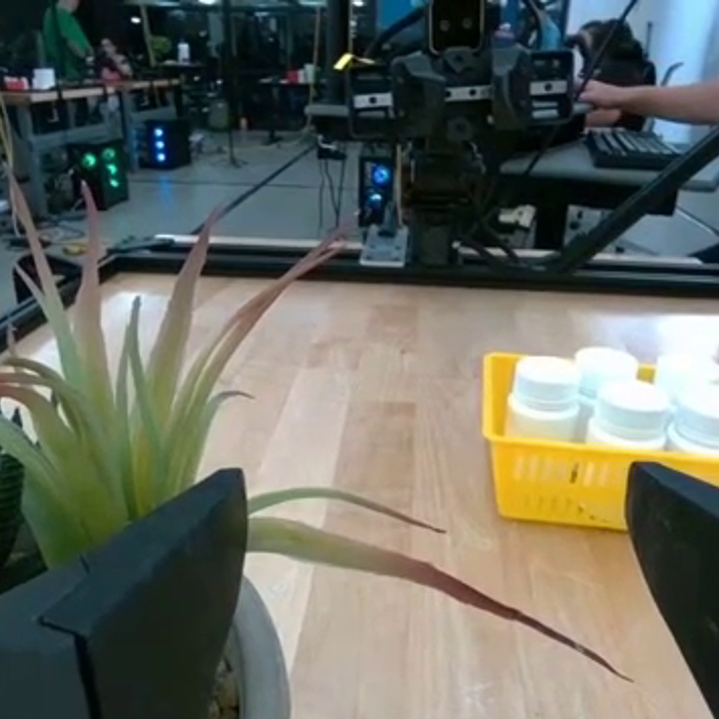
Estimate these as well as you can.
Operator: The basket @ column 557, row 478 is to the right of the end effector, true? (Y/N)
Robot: Y
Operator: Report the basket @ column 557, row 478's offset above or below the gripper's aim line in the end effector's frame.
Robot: down 11.4 cm
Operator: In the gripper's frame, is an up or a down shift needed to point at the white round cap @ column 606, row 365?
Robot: down
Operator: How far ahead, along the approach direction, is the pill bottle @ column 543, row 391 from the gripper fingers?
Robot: 23.3 cm
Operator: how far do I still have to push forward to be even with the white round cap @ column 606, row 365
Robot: 25.3 cm
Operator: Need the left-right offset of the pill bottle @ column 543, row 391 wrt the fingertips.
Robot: right 8.2 cm
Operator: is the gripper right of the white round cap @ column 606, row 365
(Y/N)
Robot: N
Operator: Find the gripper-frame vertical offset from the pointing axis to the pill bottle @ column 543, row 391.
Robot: down 7.6 cm
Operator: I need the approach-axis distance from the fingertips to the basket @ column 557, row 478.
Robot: 20.6 cm
